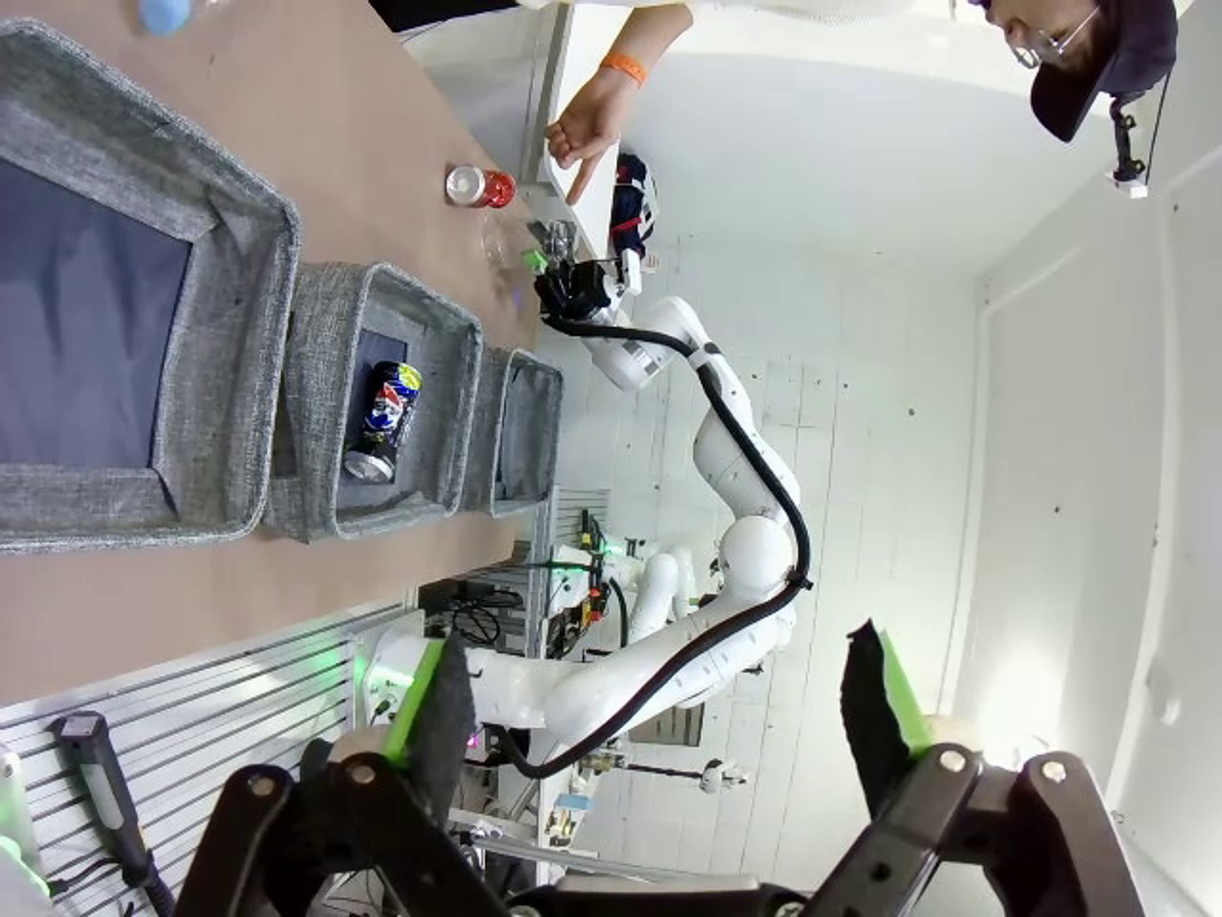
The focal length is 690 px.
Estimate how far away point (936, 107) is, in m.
1.975
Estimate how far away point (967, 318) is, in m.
3.388
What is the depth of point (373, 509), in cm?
66.2
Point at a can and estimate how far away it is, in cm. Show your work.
Pixel: (371, 459)
Opposite edges: (365, 480), (401, 363)
Size in the image = √((401 − 365)² + (480 − 363)²) = 122 px
True size ≈ 12.0 cm
Distance from the camera = focal length × true size ÷ size in the image = 690 × 12.0 ÷ 122 = 67.9 cm
